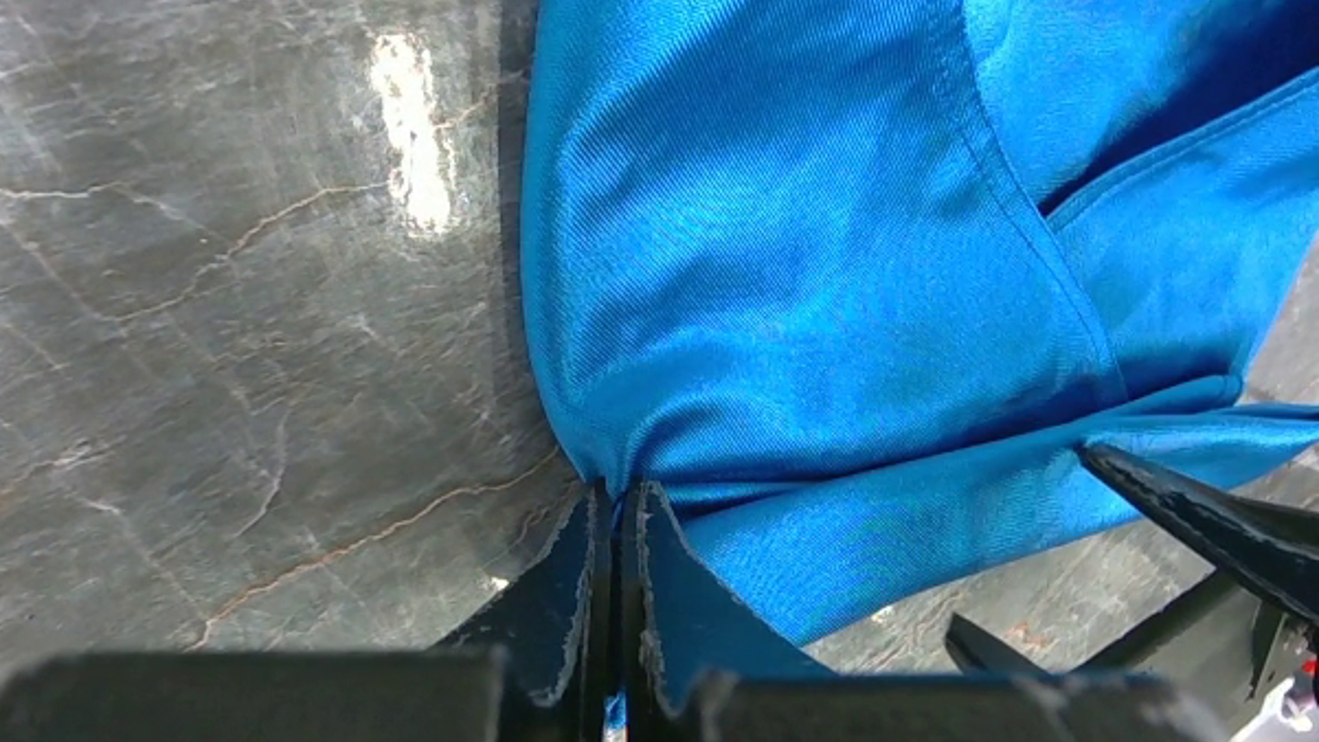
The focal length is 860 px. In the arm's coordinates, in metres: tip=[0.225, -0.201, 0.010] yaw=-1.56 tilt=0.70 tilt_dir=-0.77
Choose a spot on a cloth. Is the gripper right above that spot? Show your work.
Cloth: at (920, 161)
Spot straight below the gripper: (609, 492)
Offset right in the picture ≈ 0.066 m
Offset up in the picture ≈ 0.052 m
Picture right, in the arm's axes = (cos(yaw), sin(yaw)) = (cos(-1.56), sin(-1.56)) = (0.011, -1.000)
Picture up, in the arm's axes = (-sin(yaw), cos(yaw)) = (1.000, 0.011)
Move = offset right * picture right + offset up * picture up = 0.066 * (0.011, -1.000) + 0.052 * (1.000, 0.011) = (0.053, -0.065) m
New position = tip + move = (0.225, -0.201) + (0.053, -0.065) = (0.278, -0.266) m
Length of the move = sqrt(0.053^2 + (-0.065)^2) = 0.084 m
Lined up (within 0.02 m)? 0.084 >= 0.02, so no
